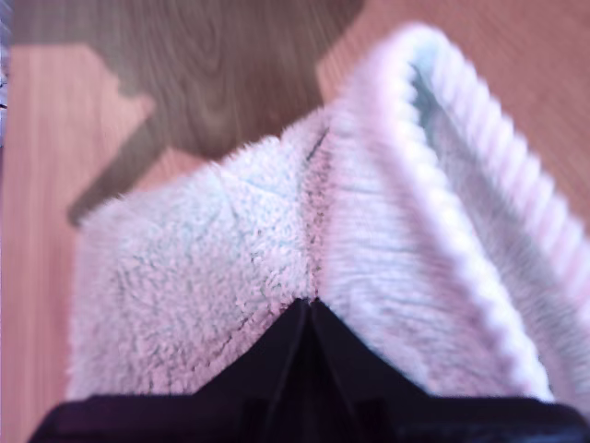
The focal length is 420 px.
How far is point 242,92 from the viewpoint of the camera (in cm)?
18.9

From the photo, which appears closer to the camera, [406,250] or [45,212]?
[406,250]

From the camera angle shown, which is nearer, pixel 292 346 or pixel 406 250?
pixel 292 346

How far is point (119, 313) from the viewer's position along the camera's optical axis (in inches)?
5.45

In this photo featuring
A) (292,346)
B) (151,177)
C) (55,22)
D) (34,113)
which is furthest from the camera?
(55,22)

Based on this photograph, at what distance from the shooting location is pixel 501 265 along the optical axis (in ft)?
0.440

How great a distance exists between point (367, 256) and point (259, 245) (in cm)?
3.5

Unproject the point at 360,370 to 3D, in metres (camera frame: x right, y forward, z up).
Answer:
(0.012, 0.087, -0.030)

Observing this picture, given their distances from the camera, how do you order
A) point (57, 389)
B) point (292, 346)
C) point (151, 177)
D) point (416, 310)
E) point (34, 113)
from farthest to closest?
point (34, 113) > point (151, 177) > point (57, 389) > point (416, 310) > point (292, 346)

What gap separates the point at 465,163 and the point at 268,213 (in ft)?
0.234

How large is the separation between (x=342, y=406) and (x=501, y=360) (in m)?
0.063

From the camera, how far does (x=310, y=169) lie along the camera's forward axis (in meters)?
0.149

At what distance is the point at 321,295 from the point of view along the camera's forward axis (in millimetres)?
131

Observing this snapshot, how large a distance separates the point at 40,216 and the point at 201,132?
81 mm

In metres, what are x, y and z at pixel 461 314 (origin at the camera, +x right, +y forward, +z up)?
(0.048, 0.125, -0.027)

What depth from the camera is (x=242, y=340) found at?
0.431ft

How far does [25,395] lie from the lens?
0.503 feet

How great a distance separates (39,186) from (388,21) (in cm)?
17.6

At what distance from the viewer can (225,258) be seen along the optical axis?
13.8 cm

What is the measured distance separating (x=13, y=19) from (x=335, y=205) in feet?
0.815

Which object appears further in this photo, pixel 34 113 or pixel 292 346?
pixel 34 113

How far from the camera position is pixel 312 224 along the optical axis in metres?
0.140

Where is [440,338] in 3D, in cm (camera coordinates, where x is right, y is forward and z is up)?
(4.1, 12.5, -3.4)
